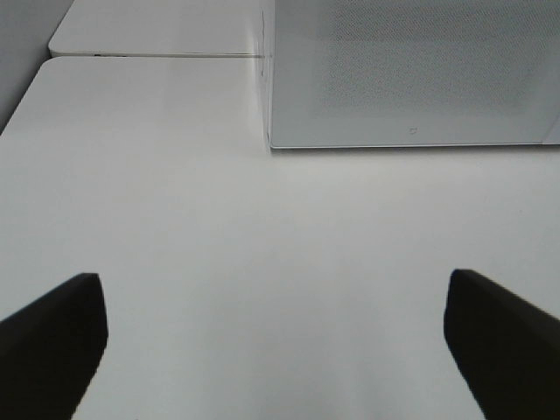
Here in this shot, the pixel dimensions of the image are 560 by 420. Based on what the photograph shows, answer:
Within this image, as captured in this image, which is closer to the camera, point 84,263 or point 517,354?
point 517,354

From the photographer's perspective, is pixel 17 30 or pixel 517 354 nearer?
pixel 517 354

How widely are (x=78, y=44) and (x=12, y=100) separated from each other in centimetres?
15.5

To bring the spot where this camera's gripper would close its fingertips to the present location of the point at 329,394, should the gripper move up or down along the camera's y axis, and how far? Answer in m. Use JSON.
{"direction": "down", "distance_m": 0.123}

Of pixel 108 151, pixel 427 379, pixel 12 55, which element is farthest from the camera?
pixel 12 55

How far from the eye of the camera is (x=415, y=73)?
440mm

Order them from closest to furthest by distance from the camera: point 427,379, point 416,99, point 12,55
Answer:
point 427,379
point 416,99
point 12,55

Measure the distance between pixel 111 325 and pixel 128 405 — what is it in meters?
0.070

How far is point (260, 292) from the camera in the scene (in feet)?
1.280

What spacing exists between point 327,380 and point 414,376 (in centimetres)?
6.8

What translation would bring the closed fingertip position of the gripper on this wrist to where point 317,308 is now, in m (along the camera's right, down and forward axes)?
(0.034, 0.072, 0.259)

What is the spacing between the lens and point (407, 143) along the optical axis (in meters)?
0.509

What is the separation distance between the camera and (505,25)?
0.408 metres

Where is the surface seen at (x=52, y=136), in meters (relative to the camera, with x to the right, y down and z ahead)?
(-0.280, -0.068, 0.538)

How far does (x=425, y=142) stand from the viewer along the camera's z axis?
0.509 meters

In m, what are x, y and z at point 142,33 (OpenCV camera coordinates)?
(-0.224, -0.259, 0.715)

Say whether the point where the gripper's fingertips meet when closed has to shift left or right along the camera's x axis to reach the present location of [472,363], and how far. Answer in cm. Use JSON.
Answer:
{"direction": "right", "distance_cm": 4.8}

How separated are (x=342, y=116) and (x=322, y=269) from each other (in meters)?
0.172

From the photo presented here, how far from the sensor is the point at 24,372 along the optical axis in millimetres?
84

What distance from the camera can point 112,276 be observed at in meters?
0.402

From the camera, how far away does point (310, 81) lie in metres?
0.439

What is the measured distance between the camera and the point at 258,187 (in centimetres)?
48.0

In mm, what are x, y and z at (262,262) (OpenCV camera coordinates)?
(-16, 68, 413)

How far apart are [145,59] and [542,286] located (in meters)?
0.588

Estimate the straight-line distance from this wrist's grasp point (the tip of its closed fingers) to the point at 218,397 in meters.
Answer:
0.247

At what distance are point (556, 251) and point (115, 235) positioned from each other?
432 millimetres

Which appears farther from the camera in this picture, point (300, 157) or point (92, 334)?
point (300, 157)
